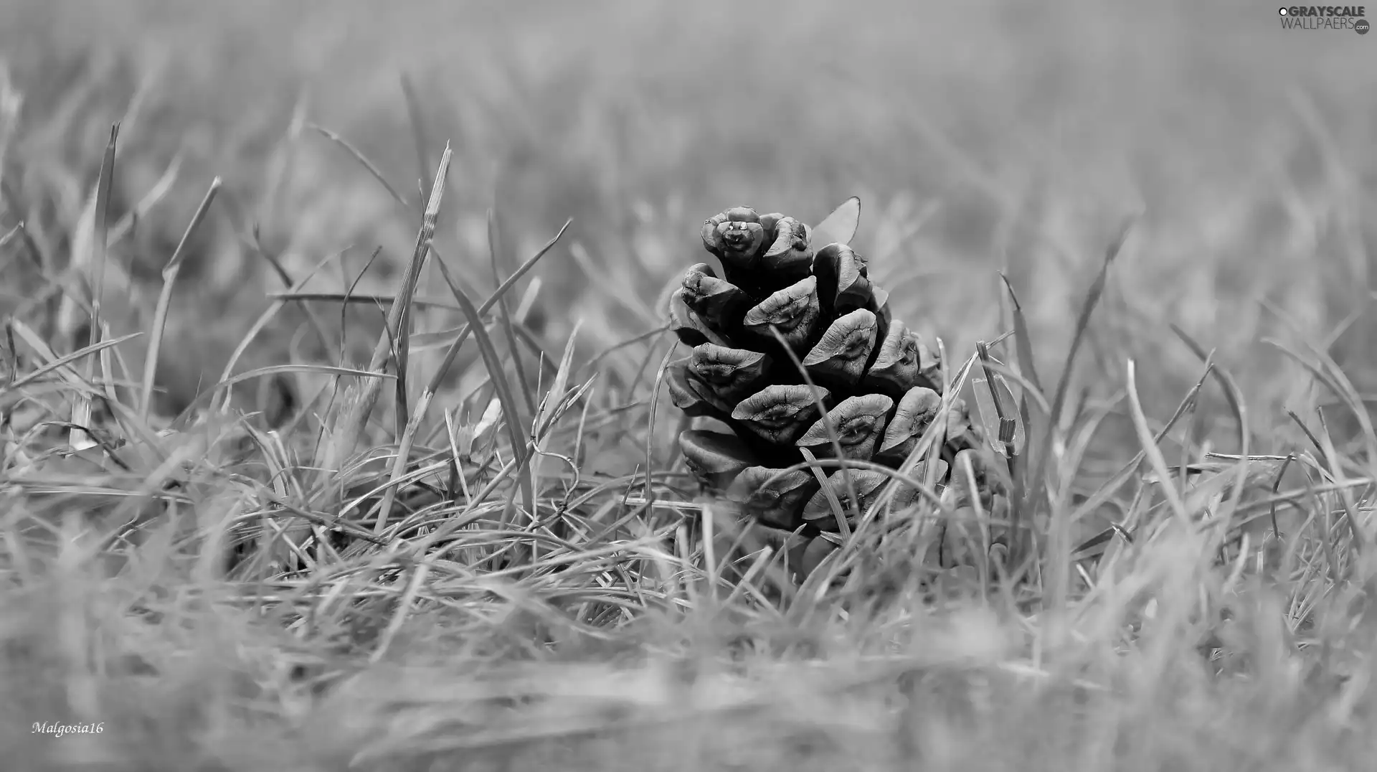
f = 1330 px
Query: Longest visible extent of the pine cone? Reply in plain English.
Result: Approximately 5.5 cm.
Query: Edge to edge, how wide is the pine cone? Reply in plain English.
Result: The pine cone: about 3.9 cm.
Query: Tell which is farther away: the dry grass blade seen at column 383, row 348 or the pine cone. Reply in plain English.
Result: The dry grass blade is the farther one.
